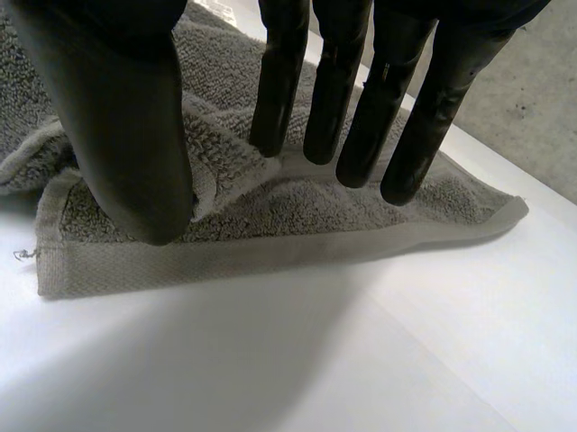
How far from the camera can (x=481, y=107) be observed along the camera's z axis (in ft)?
1.968

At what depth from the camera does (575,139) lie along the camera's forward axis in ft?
1.766

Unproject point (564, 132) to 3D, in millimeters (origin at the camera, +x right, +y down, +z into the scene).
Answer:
(432, -124, 544)

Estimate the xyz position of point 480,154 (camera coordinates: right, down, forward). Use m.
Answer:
(0.318, -0.096, 0.573)

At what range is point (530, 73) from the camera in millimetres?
548

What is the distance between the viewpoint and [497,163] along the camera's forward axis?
56.9 cm

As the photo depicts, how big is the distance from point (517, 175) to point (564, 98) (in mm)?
130

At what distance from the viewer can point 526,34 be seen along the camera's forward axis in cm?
53.9

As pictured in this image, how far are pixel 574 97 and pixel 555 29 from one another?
4.10 inches

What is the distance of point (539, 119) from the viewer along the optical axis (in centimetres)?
55.7

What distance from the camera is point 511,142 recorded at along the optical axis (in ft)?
1.929

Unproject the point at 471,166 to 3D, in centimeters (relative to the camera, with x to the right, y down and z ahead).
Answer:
(27.6, -7.0, 52.4)

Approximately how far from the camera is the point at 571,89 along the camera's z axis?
52.6cm

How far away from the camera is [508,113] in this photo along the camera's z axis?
0.580 m

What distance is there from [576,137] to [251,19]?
562 millimetres
